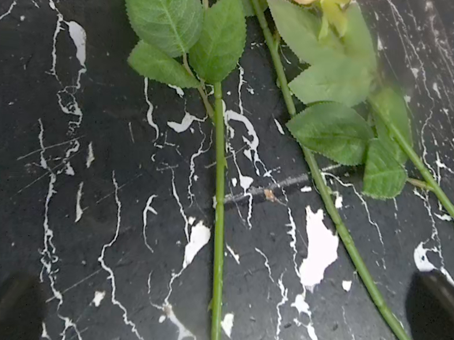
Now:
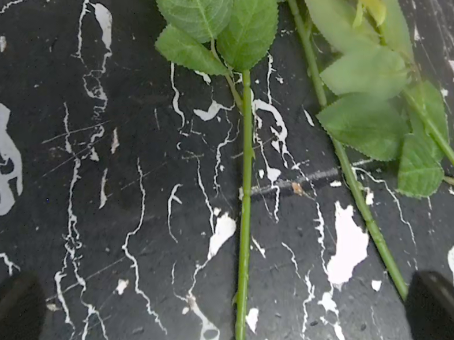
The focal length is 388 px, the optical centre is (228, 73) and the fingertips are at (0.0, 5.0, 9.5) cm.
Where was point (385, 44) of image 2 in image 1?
[349, 54]
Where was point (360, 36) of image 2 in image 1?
[326, 47]
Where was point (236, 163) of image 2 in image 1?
[209, 173]
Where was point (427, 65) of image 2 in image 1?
[390, 73]
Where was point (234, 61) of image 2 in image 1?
[206, 74]
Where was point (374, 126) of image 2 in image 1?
[341, 132]
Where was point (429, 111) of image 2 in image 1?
[393, 116]
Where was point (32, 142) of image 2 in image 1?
[7, 159]
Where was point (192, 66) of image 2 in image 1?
[165, 80]
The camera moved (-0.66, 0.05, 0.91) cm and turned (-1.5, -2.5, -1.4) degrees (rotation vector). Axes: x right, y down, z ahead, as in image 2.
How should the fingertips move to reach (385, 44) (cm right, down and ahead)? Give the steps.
Same point in image 1: (349, 54)
Lens distortion: small
With the camera's turn undone = (349, 54) rotated by (1.5, 2.5, 1.4) degrees = (369, 47)
Shift in x = 369 - 385 = -16 px
Pixels from centre = 369 - 228 = 141 px
Depth = (focal length · move right - pixels from centre · move ahead) / shift = (388 · (-0.66) - 141 · 0.91) / (-16) = (-256.08 - 128.31) / (-16) = -384.39 / (-16) = 24.0 cm
Right of the camera = (x - centre x) · depth / focal length = (385 - 228) · 24.0 / 388 = 9.7 cm
Down from the camera = (y - centre y) · depth / focal length = (44 - 73) · 24.0 / 388 = -1.8 cm
From the fingertips = (right, down, depth) - fingertips = (9.7, -1.8, 24.0) - (0.0, 5.0, 9.5) = (9.7, -6.8, 14.5) cm
Between the fingers? no
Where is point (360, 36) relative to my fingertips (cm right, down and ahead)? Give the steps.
Same point in image 1: (326, 47)
Lens distortion: small
With the camera's turn undone = (326, 47) rotated by (1.5, 2.5, 1.4) degrees = (345, 39)
Shift in x = 345 - 360 = -15 px
Pixels from centre = 345 - 228 = 117 px
Depth = (focal length · move right - pixels from centre · move ahead) / shift = (388 · (-0.66) - 117 · 0.91) / (-15) = (-256.08 - 106.47) / (-15) = -362.55 / (-15) = 24.2 cm
Right of the camera = (x - centre x) · depth / focal length = (360 - 228) · 24.2 / 388 = 8.2 cm
Down from the camera = (y - centre y) · depth / focal length = (36 - 73) · 24.2 / 388 = -2.3 cm
From the fingertips = (right, down, depth) - fingertips = (8.2, -2.3, 24.2) - (0.0, 5.0, 9.5) = (8.2, -7.3, 14.7) cm
Between the fingers? no
